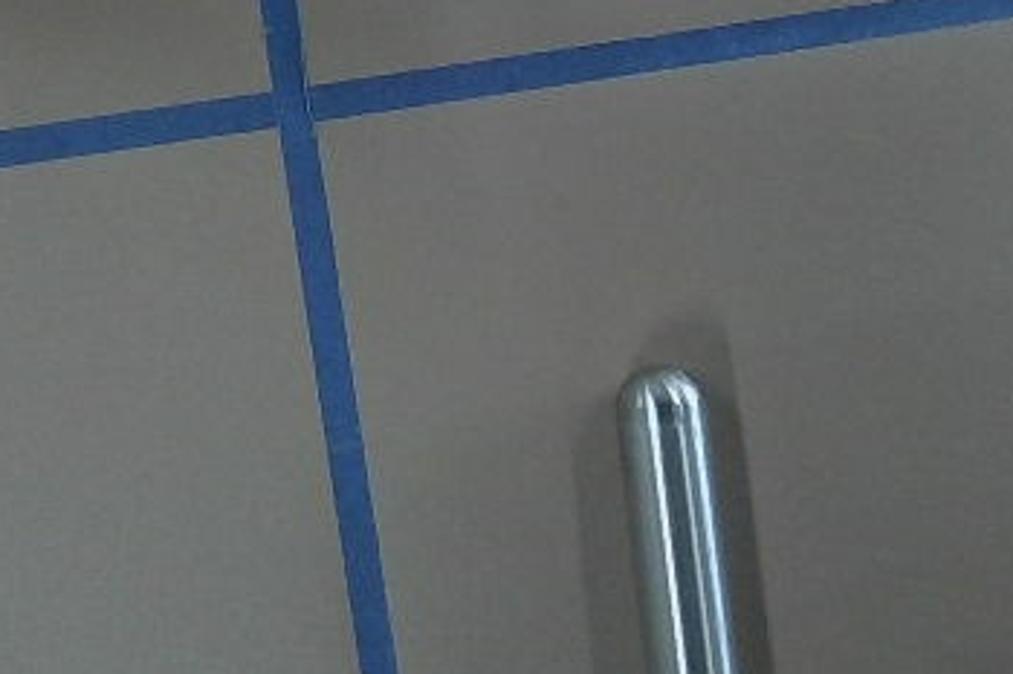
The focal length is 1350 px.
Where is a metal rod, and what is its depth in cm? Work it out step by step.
Position in the image: (661, 403)
Endpoints: (643, 604), (727, 594)
Apparent size = sqrt((727 - 643)**2 + (604 - 594)**2) = 85 px
Actual size ~ 2.2 cm
Distance = focal length * actual size / apparent size = 1350 * 2.2 / 85 = 34.9 cm
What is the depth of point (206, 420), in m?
0.361
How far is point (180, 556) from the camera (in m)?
0.361
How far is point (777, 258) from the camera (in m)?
0.370
